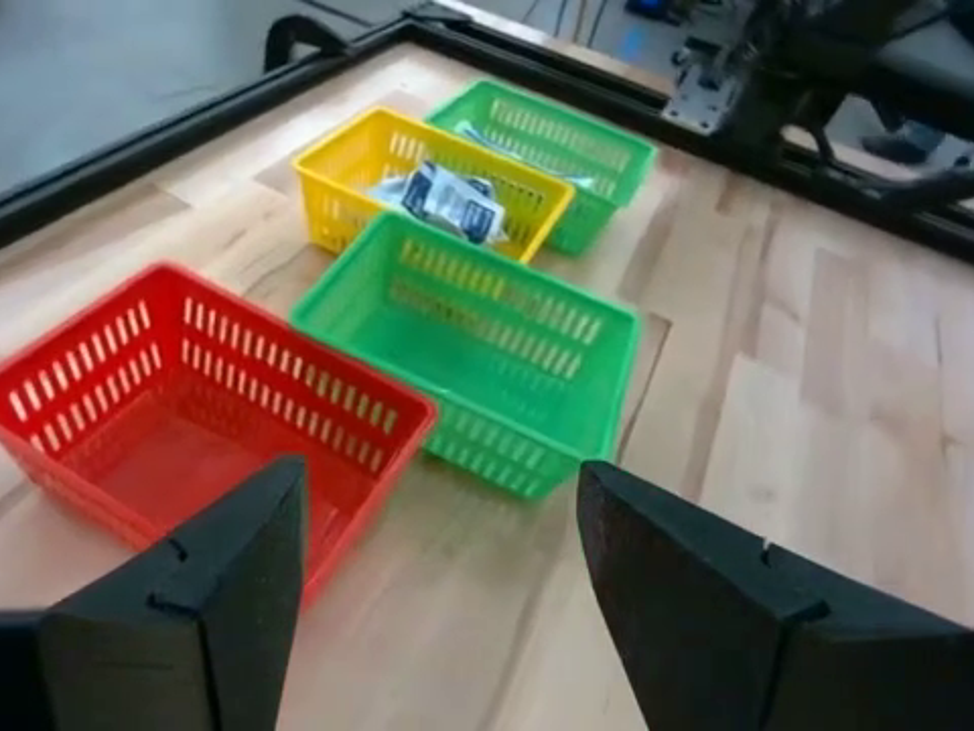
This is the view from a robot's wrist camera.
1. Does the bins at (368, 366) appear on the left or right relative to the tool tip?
left
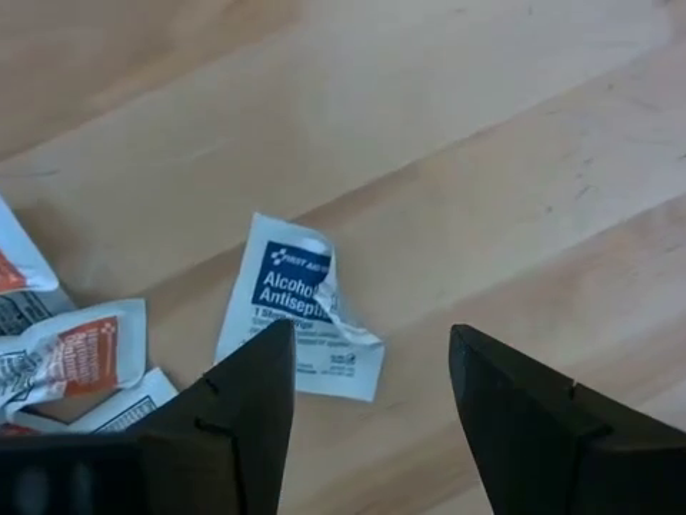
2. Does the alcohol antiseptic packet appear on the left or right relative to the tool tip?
left
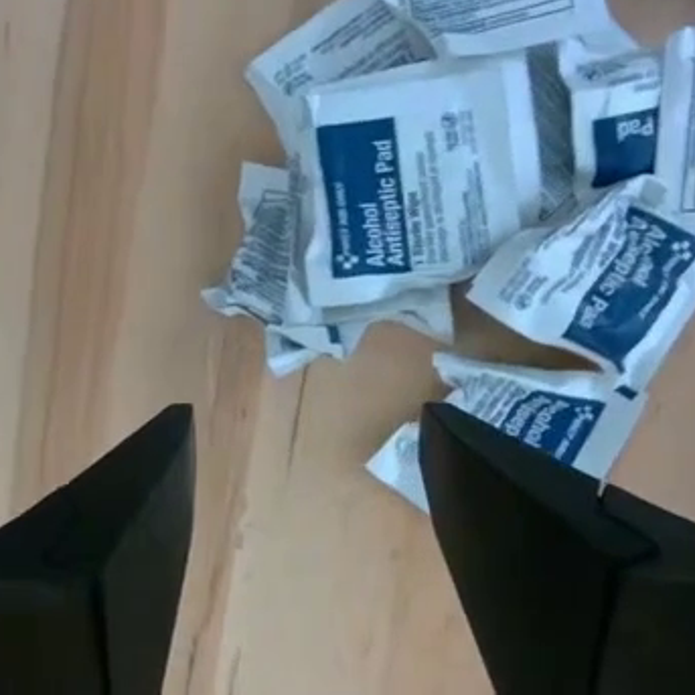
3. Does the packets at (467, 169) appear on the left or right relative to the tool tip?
right
